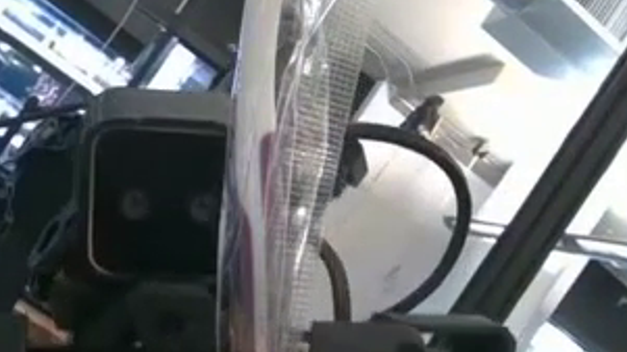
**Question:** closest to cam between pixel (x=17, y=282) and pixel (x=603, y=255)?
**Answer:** pixel (x=17, y=282)

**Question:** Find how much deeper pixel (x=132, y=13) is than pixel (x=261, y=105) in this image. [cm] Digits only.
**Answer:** 436.0

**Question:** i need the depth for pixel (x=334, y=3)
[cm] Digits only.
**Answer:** 10.5

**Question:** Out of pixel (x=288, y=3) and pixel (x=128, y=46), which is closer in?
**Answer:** pixel (x=288, y=3)

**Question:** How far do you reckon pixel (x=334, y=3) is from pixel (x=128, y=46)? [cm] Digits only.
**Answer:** 458.2

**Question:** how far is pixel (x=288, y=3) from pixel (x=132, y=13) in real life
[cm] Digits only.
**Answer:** 463.6

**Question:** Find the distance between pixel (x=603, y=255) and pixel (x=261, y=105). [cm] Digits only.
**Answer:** 396.7

